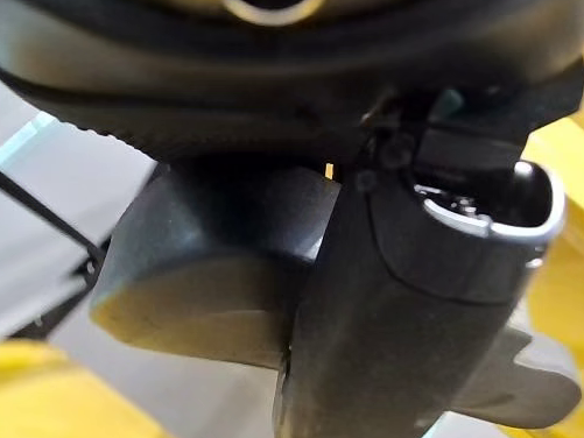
Question: What's the camera depth reading for the point at (338, 269)?
(A) 4.4 centimeters
(B) 2.9 centimeters
(C) 1.9 centimeters
(D) 6.7 centimeters
Answer: D

Question: Estimate depth: the point at (218, 152).
(A) 4.5 centimeters
(B) 8.4 centimeters
Answer: B

Question: What's the depth to the point at (192, 338)?
(A) 79.2 centimeters
(B) 9.1 centimeters
(C) 38.5 centimeters
(D) 18.8 centimeters
Answer: B

Question: Distance of the point at (509, 404) relative to the point at (544, 237)?
(A) 8.2 centimeters
(B) 4.4 centimeters
Answer: A

Question: If I drew a straight line from the point at (155, 282) to the point at (218, 152), how long would it be?
(A) 3.4 centimeters
(B) 6.4 centimeters
Answer: A

Question: Checking: how far is the point at (192, 183) from the point at (338, 269)?
(A) 2.4 centimeters
(B) 4.4 centimeters
Answer: B

